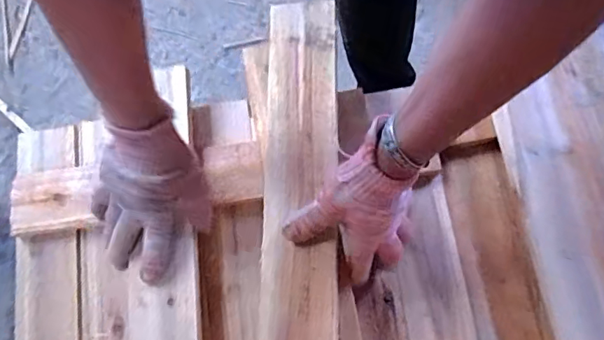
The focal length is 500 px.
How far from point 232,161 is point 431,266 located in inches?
10.53

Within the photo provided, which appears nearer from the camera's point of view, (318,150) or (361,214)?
(361,214)

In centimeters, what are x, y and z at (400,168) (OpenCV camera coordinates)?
(8.7, -0.1, 42.6)

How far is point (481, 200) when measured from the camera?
57.4 cm

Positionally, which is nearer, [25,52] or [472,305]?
[472,305]

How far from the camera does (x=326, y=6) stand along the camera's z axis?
57.5 cm

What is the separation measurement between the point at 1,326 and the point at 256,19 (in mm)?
888

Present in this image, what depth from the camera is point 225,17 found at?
126.2cm

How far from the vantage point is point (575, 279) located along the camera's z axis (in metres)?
0.503

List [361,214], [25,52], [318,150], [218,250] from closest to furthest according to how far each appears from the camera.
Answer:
[361,214] < [318,150] < [218,250] < [25,52]

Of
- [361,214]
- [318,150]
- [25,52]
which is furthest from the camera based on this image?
[25,52]

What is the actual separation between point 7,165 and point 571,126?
1234 millimetres

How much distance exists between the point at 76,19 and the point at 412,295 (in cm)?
41.4

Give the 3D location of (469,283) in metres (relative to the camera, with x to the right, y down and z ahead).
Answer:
(0.193, 0.131, 0.543)

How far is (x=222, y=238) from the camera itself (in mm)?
594

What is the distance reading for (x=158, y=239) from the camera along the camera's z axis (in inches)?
21.30

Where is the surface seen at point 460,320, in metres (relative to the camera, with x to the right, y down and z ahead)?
(0.179, 0.168, 0.527)

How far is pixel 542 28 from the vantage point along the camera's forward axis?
0.348 m

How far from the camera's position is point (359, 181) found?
1.406 ft

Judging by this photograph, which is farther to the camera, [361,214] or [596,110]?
[596,110]

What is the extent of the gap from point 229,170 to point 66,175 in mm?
206

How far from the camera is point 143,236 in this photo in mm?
556

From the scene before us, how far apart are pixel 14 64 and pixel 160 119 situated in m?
1.075
